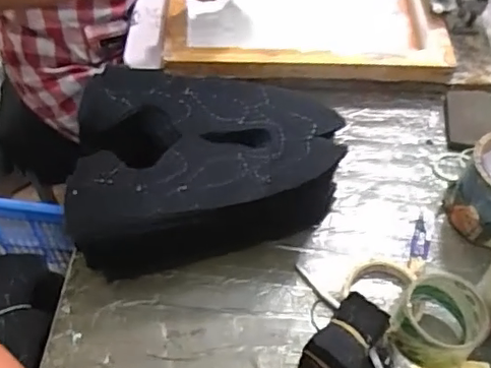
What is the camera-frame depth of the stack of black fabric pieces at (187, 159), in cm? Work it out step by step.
Opposite edges: (65, 185), (334, 185)
Actual span parallel to the image plane ≈ 33.7 cm
Span in pixels = 334 − 65 = 269 px
Focal length ≈ 570 px
Distance from the camera = focal length × actual span ÷ span in pixels = 570 × 33.7 ÷ 269 = 71.4 cm
